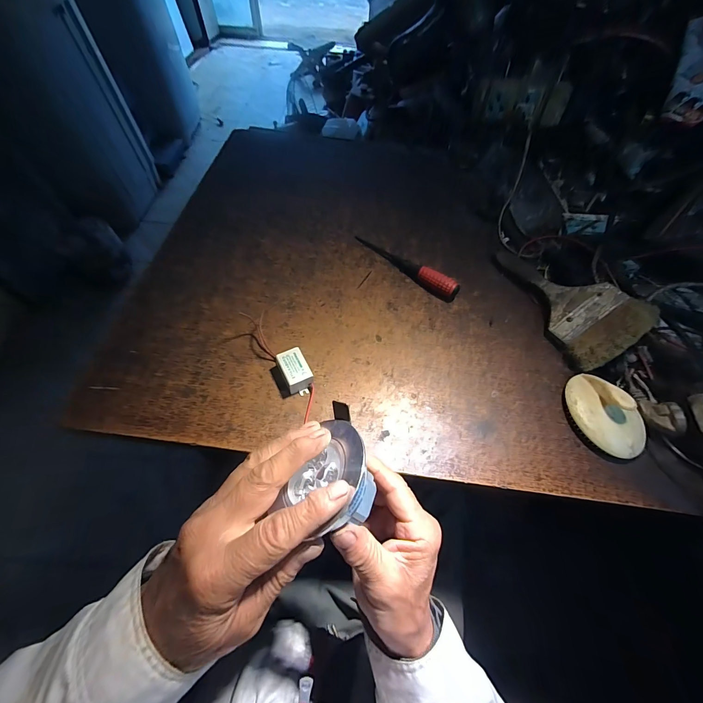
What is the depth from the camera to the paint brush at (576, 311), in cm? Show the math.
Opposite edges: (503, 250), (594, 370)
Physical span parallel to the image plane ≈ 19.4 cm
Span in the image = √((594 − 503)² + (370 − 250)²) = 151 px
Focal length ≈ 320 px
Distance from the camera = focal length × physical span / span in the image = 320 × 19.4 / 151 = 41.1 cm
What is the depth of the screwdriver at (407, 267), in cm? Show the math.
Opposite edges: (355, 238), (457, 295)
Physical span parallel to the image plane ≈ 16.3 cm
Span in the image = √((457 − 355)² + (295 − 238)²) = 117 px
Distance from the camera = focal length × physical span / span in the image = 320 × 16.3 / 117 = 44.6 cm
